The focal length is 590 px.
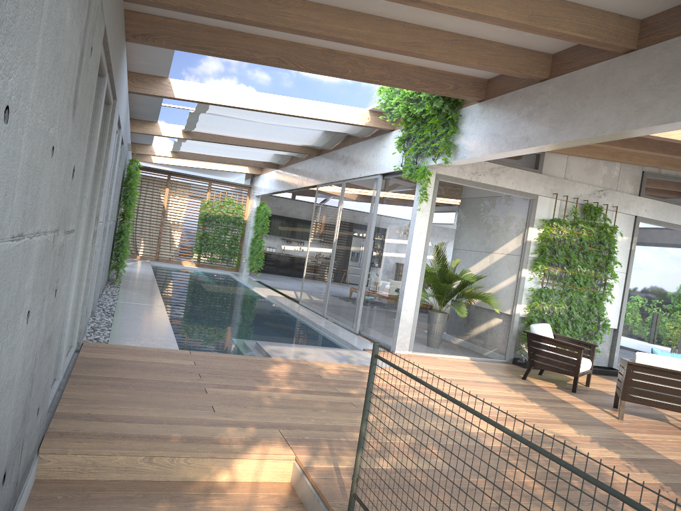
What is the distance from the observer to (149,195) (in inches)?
810

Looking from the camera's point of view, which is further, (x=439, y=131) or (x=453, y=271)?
(x=453, y=271)

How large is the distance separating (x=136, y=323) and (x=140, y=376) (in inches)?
110

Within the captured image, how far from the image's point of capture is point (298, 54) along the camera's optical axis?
640cm

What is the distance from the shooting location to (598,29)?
4874mm

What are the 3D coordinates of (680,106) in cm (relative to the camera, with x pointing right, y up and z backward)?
(259, 114, -450)

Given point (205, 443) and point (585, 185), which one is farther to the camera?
point (585, 185)

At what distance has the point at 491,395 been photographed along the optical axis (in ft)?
21.6

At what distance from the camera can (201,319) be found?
9422 millimetres

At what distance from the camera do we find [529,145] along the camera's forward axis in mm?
6198

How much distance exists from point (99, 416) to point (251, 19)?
3.39m

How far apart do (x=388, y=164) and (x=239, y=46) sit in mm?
4013

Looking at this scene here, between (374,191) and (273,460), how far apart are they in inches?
270

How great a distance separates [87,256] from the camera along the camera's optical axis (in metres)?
5.70

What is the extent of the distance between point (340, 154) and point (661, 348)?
6942 millimetres

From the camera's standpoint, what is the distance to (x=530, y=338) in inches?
311

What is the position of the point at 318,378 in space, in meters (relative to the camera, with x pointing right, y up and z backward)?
(-0.22, -1.27, -6.12)

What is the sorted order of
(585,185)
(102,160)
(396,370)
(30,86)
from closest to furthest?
(30,86) < (102,160) < (396,370) < (585,185)

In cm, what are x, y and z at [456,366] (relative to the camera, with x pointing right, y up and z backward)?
(160, -153, -815)

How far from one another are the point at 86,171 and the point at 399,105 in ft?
16.0

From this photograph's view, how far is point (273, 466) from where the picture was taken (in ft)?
12.3

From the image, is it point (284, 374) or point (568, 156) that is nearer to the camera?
point (284, 374)

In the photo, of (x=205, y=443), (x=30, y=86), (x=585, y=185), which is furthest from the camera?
(x=585, y=185)
